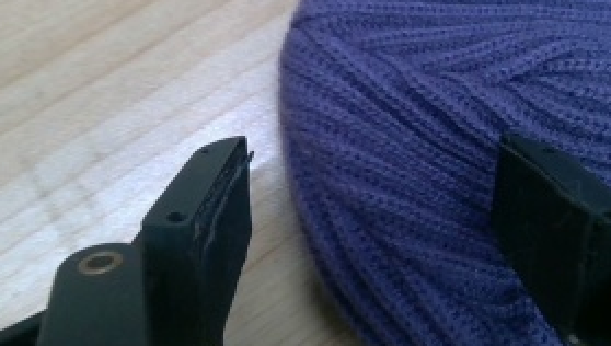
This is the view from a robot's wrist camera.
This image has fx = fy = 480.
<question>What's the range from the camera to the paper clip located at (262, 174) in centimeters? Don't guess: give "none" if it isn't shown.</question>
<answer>none</answer>
